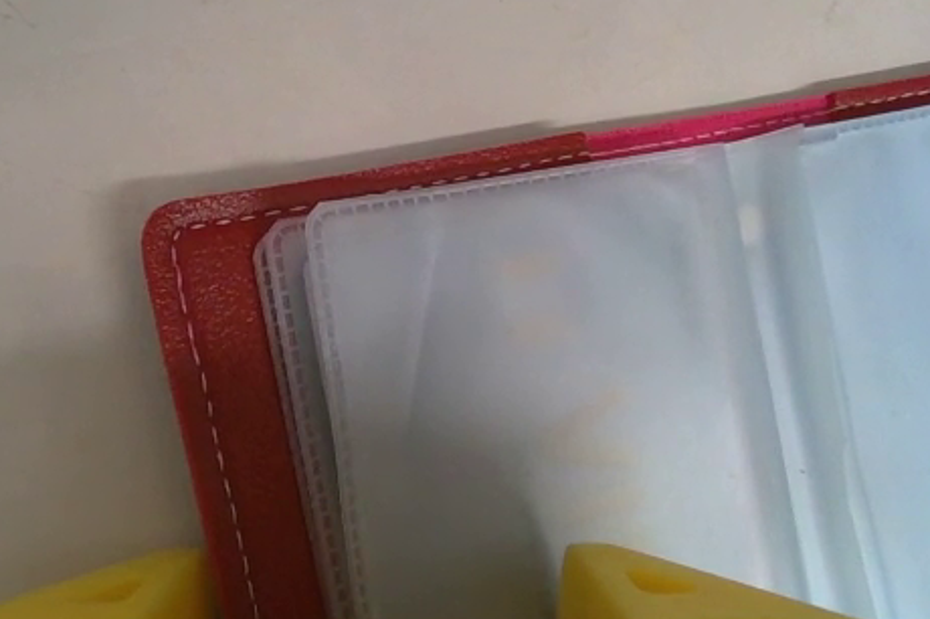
<question>Approach-axis distance from fingertips to the red stitched card holder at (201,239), please.</question>
<answer>1.6 centimeters</answer>
<question>In the gripper's frame of reference, is the red stitched card holder up or down from the jaws' axis, and how much?</question>
<answer>3.7 centimeters up</answer>
<question>how far left or right do the fingers have to go to be in line with the red stitched card holder</question>
<answer>2.1 centimeters to the left</answer>
